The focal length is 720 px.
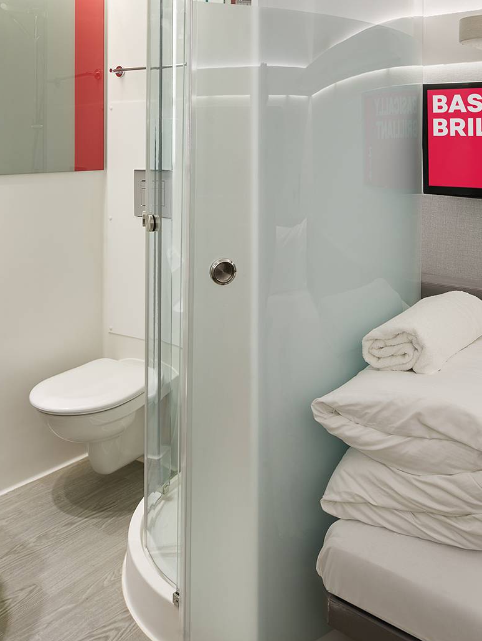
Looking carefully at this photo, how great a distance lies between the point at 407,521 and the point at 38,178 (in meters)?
2.13

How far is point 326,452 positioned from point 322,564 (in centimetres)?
31

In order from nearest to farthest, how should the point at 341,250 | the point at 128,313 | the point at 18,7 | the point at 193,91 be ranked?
the point at 193,91 → the point at 341,250 → the point at 18,7 → the point at 128,313

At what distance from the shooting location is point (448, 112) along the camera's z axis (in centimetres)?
222

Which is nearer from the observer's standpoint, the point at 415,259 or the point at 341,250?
the point at 341,250

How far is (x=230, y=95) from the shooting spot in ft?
5.36

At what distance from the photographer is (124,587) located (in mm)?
2495

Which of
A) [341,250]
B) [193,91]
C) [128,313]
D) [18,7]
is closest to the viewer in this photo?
[193,91]

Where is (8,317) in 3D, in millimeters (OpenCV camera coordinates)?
(-984, -15, 3020)

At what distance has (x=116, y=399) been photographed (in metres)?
2.84

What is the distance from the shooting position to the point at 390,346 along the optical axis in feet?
6.23

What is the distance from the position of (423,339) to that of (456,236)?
2.15 ft

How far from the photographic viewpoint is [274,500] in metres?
1.88

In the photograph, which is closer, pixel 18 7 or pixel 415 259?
pixel 415 259

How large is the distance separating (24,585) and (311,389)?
131 cm

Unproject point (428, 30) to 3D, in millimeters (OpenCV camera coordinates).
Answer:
(609, -944, 2259)

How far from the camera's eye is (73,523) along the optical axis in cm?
290

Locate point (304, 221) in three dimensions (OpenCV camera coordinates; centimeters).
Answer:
(16, -25, 180)

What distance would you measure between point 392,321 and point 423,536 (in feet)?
1.80

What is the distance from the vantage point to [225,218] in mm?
1697

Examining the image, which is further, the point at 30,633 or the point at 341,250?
the point at 30,633

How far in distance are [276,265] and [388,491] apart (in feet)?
1.93

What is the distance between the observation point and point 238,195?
170 cm
